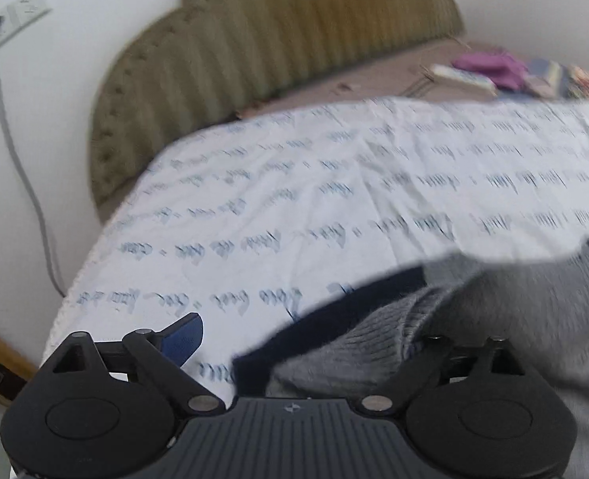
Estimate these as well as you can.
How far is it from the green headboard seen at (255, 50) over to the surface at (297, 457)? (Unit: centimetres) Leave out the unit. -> 81.2
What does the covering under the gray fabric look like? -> It is a white sheet with a repeating dark blue-gray pattern.
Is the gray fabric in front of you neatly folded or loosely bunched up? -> The gray fabric is loosely bunched up.
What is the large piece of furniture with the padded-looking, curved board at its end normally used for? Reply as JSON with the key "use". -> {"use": "sleeping or resting"}
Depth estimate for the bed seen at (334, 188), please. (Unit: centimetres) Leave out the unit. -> 31.4
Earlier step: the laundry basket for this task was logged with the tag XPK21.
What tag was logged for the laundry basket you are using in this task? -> The laundry basket's tag is XPK21.
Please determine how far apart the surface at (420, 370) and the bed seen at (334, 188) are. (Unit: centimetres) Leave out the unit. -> 25.9
